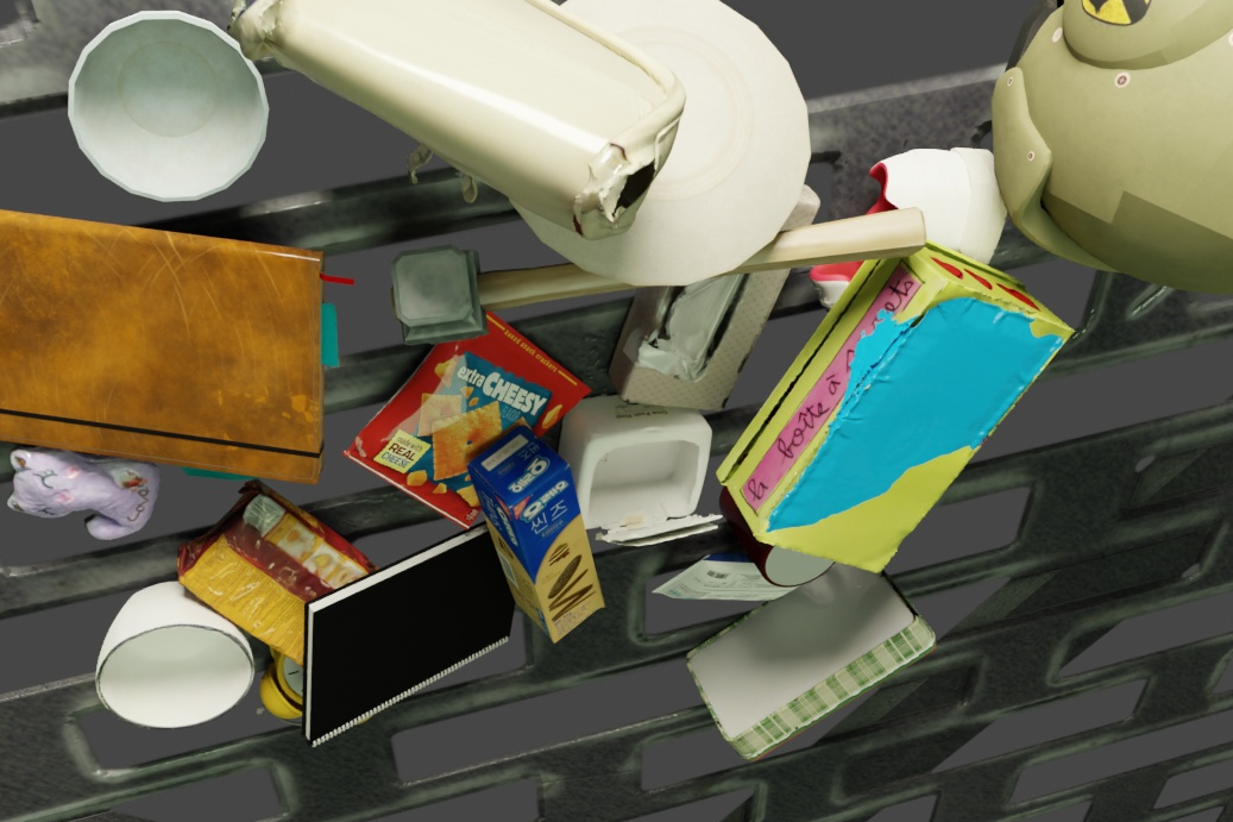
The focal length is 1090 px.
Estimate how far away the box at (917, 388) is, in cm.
74.8
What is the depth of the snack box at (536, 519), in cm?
84.1
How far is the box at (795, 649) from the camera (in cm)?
100.0
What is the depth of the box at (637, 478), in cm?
82.2
